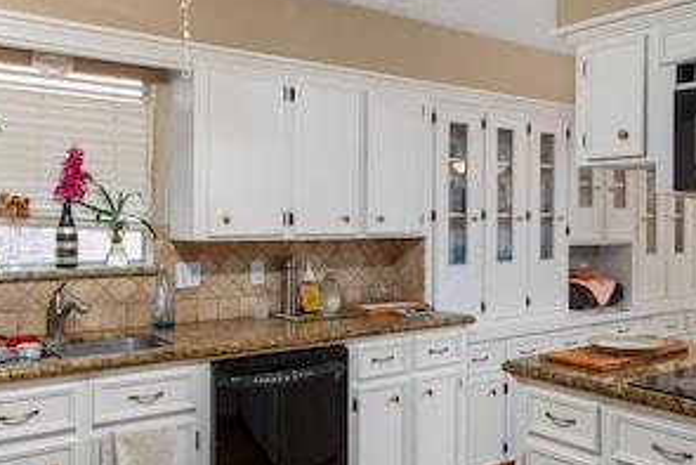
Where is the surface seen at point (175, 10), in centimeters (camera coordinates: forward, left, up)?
(327, 76, 100)

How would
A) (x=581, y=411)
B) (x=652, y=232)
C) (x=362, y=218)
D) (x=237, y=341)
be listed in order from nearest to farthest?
(x=581, y=411), (x=237, y=341), (x=362, y=218), (x=652, y=232)

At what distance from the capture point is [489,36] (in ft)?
14.4

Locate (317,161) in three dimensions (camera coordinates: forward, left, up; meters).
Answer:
(3.60, 0.14, 0.36)

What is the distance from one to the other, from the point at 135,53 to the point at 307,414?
1.74 meters

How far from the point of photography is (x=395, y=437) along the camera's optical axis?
3.50 m

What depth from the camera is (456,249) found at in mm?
4163

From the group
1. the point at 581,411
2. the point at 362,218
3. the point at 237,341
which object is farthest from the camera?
the point at 362,218

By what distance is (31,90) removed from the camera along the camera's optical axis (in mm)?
3225

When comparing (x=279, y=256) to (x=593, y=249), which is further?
(x=593, y=249)

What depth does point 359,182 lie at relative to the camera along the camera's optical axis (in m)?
3.74

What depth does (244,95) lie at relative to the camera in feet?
11.1

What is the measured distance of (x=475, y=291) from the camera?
4.21 metres

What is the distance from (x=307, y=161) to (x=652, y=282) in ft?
10.00

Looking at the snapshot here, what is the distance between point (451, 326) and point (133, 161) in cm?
177

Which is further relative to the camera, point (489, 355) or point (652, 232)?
point (652, 232)

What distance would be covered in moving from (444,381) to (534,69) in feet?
7.38

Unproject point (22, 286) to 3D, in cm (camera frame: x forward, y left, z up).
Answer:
(314, 136, -23)

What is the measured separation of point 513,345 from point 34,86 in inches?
111

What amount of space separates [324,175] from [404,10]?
106 centimetres

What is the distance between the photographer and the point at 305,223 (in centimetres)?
358

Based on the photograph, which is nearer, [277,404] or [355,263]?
[277,404]

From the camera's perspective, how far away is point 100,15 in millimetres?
3100
